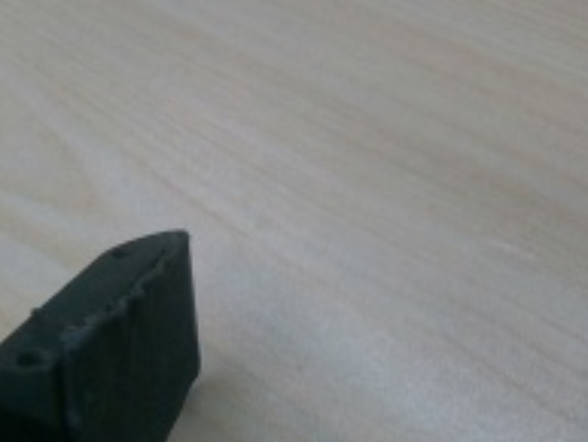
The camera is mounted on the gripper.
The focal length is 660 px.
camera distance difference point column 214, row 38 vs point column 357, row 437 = 5.5 cm
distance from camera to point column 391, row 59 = 14.0 cm
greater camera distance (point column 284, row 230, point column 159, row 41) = Point column 159, row 41
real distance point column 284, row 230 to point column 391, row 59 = 4.7 cm
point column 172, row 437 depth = 10.2 cm
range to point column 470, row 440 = 9.4 cm
